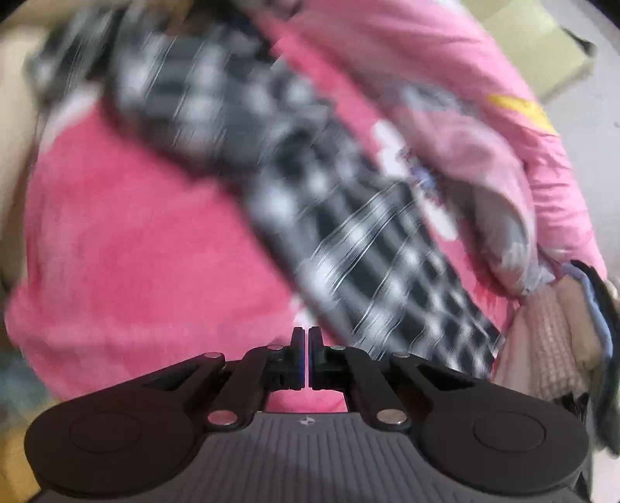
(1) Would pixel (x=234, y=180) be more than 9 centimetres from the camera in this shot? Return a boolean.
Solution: true
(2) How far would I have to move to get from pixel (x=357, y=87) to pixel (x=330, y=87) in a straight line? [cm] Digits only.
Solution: 10.9
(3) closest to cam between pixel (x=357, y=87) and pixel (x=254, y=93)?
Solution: pixel (x=254, y=93)
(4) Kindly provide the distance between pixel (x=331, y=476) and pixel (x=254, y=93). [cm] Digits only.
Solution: 32.6
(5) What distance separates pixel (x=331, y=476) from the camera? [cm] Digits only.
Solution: 4.2
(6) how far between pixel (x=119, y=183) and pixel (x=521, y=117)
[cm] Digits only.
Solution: 62.0
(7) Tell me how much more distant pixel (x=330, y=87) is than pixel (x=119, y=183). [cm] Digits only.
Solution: 27.0
